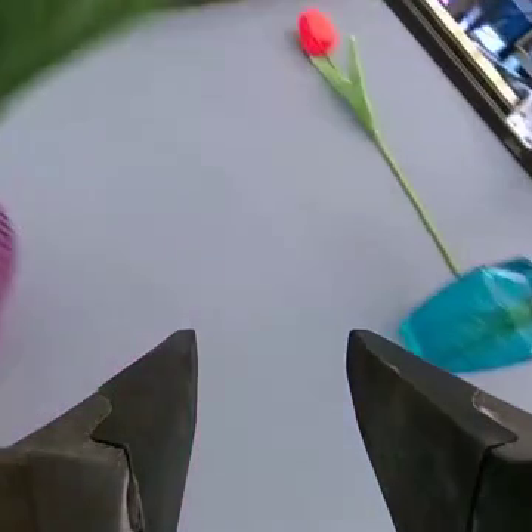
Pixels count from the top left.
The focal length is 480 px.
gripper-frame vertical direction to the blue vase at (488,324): down
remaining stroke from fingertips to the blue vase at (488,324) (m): 0.191
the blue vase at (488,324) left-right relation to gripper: right
